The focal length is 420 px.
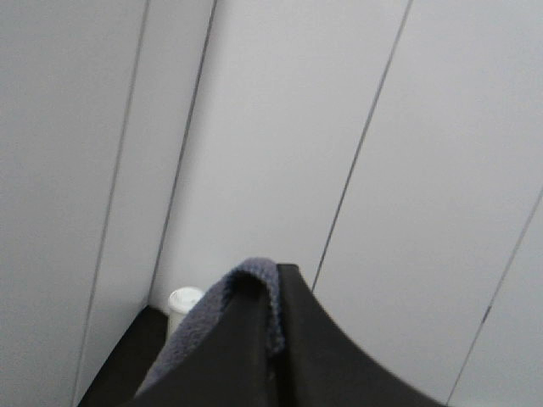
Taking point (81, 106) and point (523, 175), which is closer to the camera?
point (81, 106)

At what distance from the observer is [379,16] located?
917mm

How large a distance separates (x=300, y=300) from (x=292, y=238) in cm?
94.8

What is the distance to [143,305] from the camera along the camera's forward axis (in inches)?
42.50

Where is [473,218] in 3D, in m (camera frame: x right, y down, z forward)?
(0.464, 0.076, 0.963)

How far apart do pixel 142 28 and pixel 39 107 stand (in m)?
0.254

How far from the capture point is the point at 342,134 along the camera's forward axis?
3.188ft

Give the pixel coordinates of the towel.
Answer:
[195,326]

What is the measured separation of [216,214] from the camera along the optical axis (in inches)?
41.59

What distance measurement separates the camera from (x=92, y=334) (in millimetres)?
729

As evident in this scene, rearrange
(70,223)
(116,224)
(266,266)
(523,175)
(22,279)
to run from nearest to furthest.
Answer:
1. (266,266)
2. (22,279)
3. (70,223)
4. (116,224)
5. (523,175)

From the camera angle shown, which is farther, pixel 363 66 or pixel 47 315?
pixel 363 66

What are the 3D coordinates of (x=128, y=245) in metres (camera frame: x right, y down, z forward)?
(-0.276, 0.118, 0.820)

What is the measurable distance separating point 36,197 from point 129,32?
0.858ft

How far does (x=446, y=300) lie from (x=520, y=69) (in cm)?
54.4

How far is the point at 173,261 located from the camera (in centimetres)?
109.8

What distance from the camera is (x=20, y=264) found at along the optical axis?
0.461 m

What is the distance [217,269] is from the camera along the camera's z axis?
1081mm
